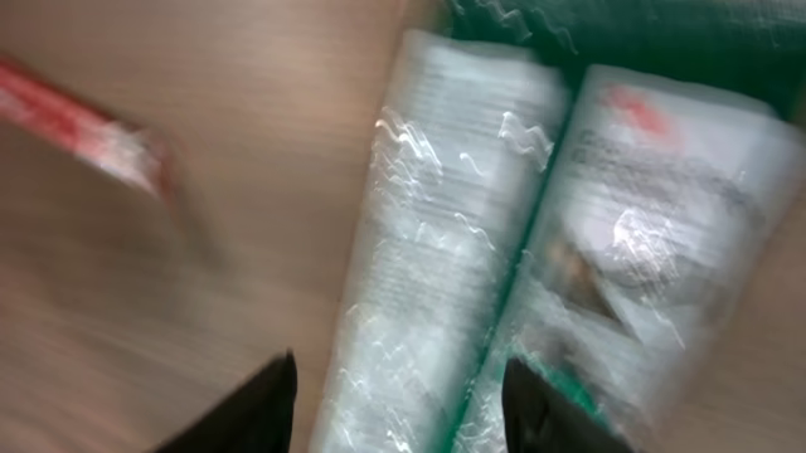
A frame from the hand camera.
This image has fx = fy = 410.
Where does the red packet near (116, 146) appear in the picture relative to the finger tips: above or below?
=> above
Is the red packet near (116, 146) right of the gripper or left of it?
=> left
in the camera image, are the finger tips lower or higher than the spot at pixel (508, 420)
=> higher
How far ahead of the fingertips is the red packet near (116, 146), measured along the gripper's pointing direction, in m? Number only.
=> 0.162
